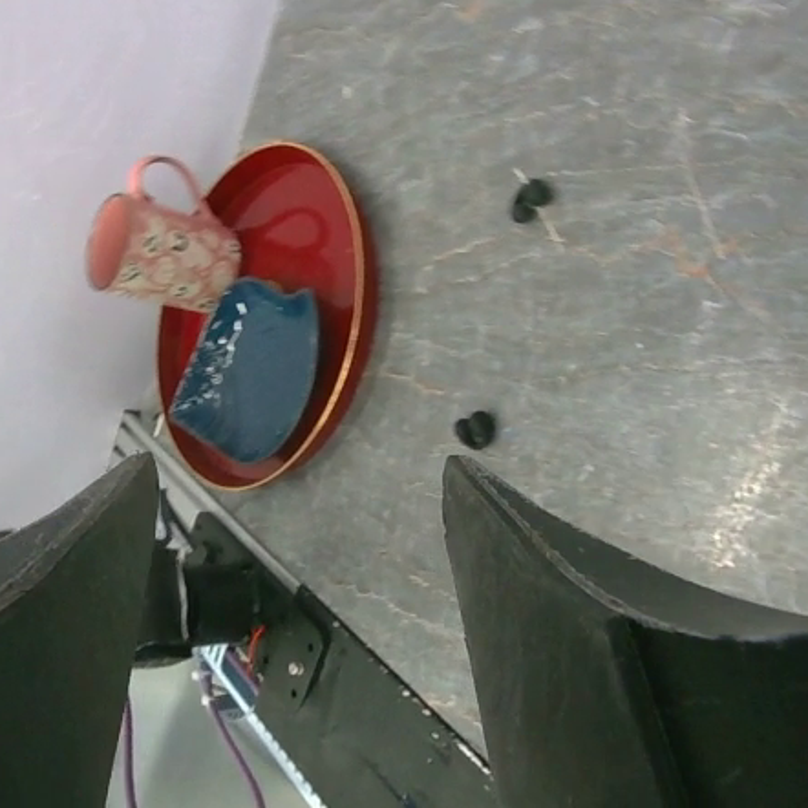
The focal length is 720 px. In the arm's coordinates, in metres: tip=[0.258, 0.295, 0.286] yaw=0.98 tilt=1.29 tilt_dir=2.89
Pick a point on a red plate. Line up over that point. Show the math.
Red plate: at (357, 324)
Going straight down, the gripper lands at: (767, 516)
Gap right in the image ≈ -0.228 m
Gap up in the image ≈ 0.147 m
Image right, in the arm's axes = (cos(yaw), sin(yaw)) = (cos(0.98), sin(0.98)) = (0.557, 0.830)
Image up, in the arm's axes = (-sin(yaw), cos(yaw)) = (-0.830, 0.557)
Move = gap right × image right + gap up × image up = -0.228 × (0.557, 0.830) + 0.147 × (-0.830, 0.557) = (-0.249, -0.107) m
Target = tip + move = (0.258, 0.295) + (-0.249, -0.107) = (0.009, 0.188) m
Distance to move = √((-0.249)² + (-0.107)²) = 0.271 m
Already lined up (within 0.02 m)? 0.271 ≥ 0.02, so no
